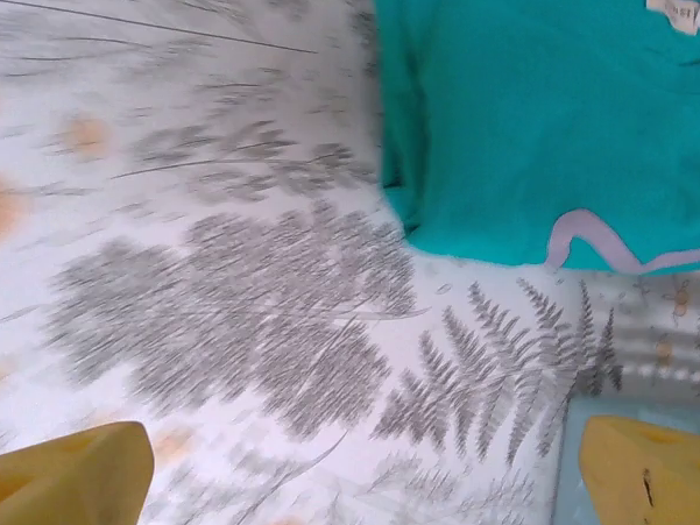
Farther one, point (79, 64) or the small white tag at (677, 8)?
The small white tag at (677, 8)

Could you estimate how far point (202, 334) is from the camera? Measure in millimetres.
193 mm

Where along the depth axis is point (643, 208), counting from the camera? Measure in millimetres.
214 mm

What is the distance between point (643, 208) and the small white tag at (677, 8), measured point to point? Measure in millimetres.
103 mm

